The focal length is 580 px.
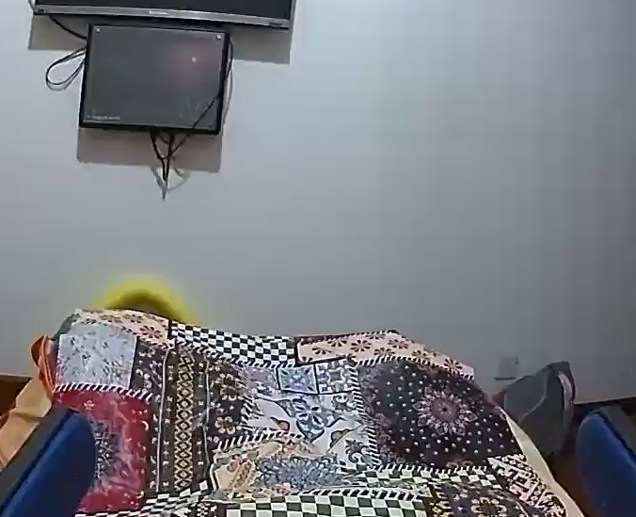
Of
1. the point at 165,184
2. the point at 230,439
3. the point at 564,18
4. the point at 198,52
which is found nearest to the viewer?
the point at 230,439

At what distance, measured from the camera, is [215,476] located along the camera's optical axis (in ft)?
2.340

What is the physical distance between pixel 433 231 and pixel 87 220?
1.054 meters

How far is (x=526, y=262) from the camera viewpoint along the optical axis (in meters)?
1.895

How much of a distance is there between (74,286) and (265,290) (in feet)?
1.888

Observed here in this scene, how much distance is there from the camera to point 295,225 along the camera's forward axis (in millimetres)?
1707

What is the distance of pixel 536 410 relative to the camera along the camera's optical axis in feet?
5.473

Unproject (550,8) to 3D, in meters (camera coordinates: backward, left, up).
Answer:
(-1.735, -0.793, 0.853)

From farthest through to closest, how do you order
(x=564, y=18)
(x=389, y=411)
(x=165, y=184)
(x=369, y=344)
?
1. (x=564, y=18)
2. (x=165, y=184)
3. (x=369, y=344)
4. (x=389, y=411)

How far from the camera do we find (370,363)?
3.390 ft

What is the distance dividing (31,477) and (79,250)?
5.357 ft

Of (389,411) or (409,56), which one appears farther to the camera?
(409,56)

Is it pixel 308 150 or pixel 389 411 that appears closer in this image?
pixel 389 411

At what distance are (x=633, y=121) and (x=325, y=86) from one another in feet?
3.853

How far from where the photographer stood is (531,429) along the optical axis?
5.330ft

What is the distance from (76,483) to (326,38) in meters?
1.663

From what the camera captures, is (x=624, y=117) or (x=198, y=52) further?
(x=624, y=117)

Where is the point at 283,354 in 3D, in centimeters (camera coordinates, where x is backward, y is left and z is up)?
(-107.2, 6.5, -17.9)

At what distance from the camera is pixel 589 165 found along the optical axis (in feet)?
6.148

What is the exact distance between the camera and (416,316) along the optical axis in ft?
6.081

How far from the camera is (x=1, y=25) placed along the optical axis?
4.607 feet

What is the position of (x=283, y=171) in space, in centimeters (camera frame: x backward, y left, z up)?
(-166.8, 10.0, 25.1)

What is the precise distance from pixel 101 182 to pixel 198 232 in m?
0.319
